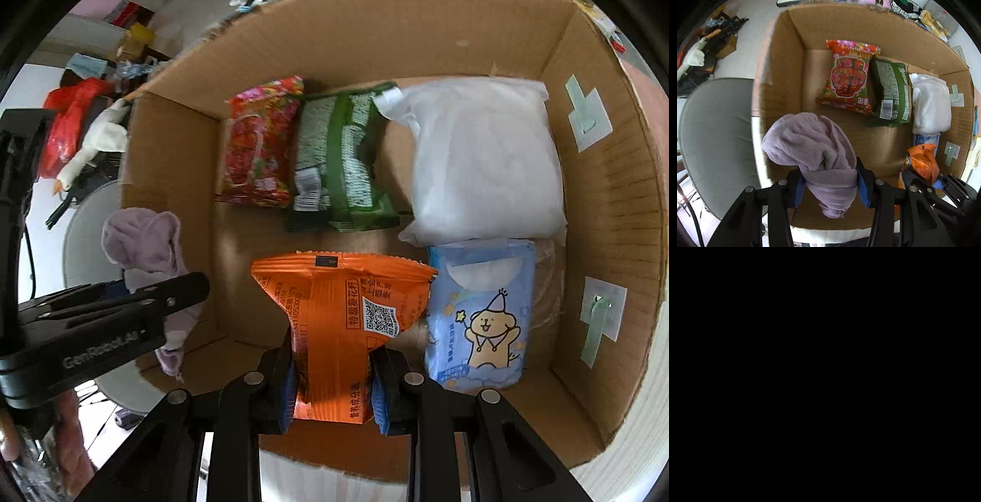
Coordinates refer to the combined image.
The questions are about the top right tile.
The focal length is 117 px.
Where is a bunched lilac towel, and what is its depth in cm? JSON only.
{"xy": [813, 144], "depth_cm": 8.4}
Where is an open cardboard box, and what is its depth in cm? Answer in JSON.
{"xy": [783, 79], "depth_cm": 11.0}
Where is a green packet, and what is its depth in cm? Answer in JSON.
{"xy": [891, 93], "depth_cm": 14.6}
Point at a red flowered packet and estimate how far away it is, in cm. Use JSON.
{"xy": [848, 75], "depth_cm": 14.3}
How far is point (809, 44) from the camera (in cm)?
15.0
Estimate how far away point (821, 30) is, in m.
0.114
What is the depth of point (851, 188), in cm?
9.1
